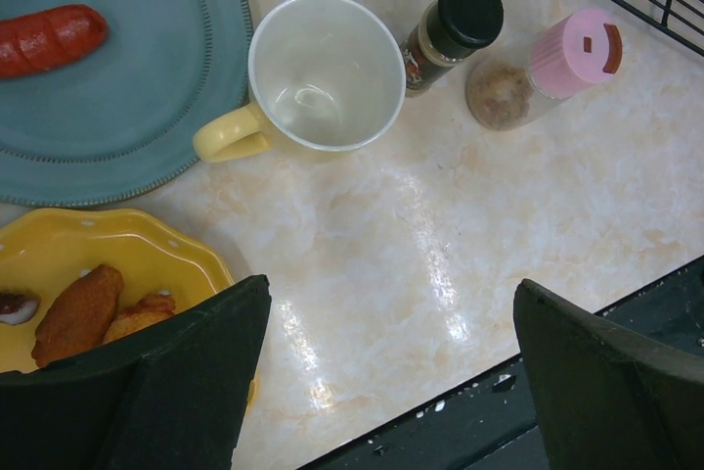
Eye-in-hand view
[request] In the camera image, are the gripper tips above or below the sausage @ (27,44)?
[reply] below
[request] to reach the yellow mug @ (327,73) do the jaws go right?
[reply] no
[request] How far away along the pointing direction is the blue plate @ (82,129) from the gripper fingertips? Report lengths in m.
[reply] approx. 0.137 m
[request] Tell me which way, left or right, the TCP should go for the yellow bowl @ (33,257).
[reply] left
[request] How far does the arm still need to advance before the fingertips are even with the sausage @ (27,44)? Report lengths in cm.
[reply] approx. 14.8 cm
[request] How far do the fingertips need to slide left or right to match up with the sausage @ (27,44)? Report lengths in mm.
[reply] 200 mm to the left
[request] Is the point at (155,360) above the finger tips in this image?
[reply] no
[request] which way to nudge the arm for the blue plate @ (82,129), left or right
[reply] left
